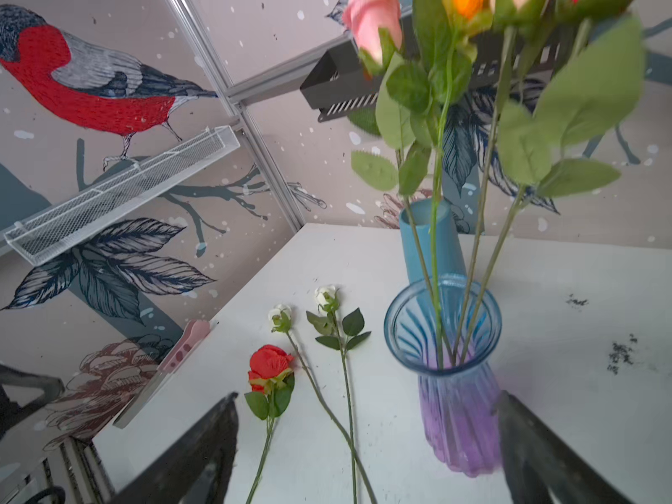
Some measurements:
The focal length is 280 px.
[request] Where should a robot be, right or left of the purple vase at pixel (459, 418), to pull it away from the side edge of the picture it's nearest?
[reply] left
[request] Going to the leaves at pixel (591, 87) after the purple vase at pixel (459, 418), would the gripper head right or left?
[reply] right
[request] Which half of the picture (right or left) would you mask so that the leaves at pixel (591, 87) stays visible?
[reply] left
[request] If pixel rows were numbered from the bottom of the photo upward, which of the purple vase at pixel (459, 418) or the leaves at pixel (591, 87) would sit on a higher-numbered row?
[reply] the leaves
[request] Pulled directly away from the camera, would the purple vase at pixel (459, 418) lead the way ahead of the leaves at pixel (591, 87)?
[reply] yes
[request] Viewed upside down, would the purple vase at pixel (459, 418) look lower in the photo than the leaves at pixel (591, 87)?
[reply] no
